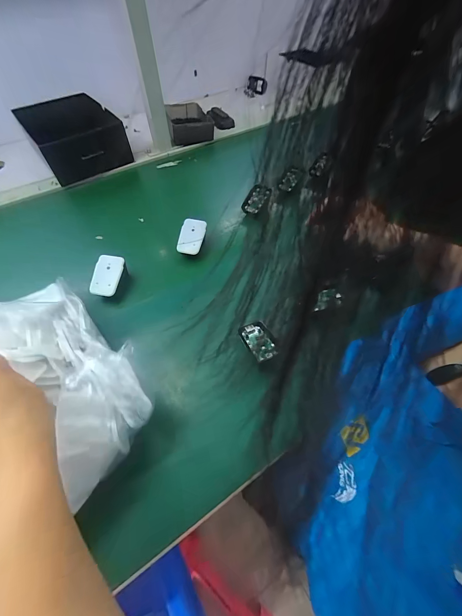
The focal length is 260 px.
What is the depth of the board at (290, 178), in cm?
58.2
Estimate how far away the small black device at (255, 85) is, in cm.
90.9
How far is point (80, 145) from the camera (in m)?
0.58
